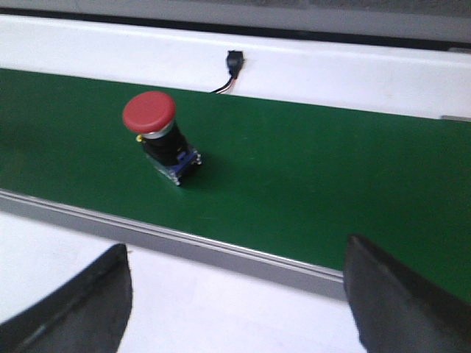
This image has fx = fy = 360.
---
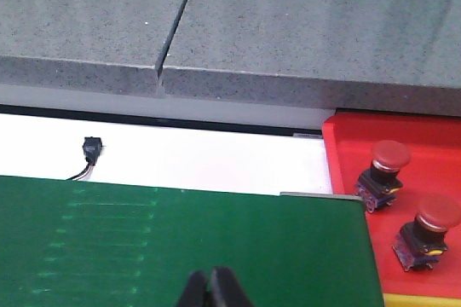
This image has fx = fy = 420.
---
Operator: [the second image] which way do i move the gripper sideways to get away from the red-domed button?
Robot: left
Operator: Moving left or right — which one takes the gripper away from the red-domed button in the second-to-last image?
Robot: right
